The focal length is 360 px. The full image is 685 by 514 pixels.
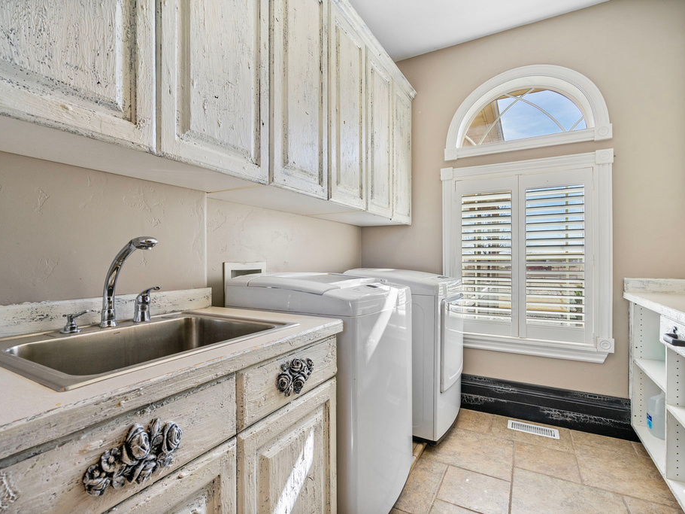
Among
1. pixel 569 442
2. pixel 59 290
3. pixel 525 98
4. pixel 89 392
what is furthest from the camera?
pixel 525 98

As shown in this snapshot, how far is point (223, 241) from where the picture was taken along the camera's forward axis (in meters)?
1.69

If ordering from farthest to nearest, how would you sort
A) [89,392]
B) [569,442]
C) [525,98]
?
[525,98] → [569,442] → [89,392]

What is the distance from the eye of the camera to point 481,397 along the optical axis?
265cm

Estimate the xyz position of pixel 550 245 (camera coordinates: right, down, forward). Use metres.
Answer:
(1.39, -0.08, 2.42)

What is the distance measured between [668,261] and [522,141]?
114 centimetres

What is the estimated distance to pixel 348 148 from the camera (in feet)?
6.22

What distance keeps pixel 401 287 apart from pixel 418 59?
216cm

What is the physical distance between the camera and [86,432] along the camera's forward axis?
22.1 inches

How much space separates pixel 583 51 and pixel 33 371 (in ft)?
10.6

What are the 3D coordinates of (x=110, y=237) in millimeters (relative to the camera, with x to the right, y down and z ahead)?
(-805, -68, 1204)

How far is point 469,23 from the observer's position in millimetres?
2492

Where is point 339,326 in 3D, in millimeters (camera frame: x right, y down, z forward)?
(-12, 246, 1248)

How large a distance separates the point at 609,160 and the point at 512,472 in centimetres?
196

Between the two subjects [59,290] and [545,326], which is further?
[545,326]

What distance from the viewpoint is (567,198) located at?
2392 mm

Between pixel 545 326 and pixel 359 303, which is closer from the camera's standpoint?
pixel 359 303

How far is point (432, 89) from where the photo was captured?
9.37 feet

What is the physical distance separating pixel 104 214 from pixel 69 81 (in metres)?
0.53

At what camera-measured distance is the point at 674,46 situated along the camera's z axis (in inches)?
86.4

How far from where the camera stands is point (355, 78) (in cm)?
195

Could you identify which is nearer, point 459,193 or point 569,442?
point 569,442

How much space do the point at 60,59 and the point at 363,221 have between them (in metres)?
2.06
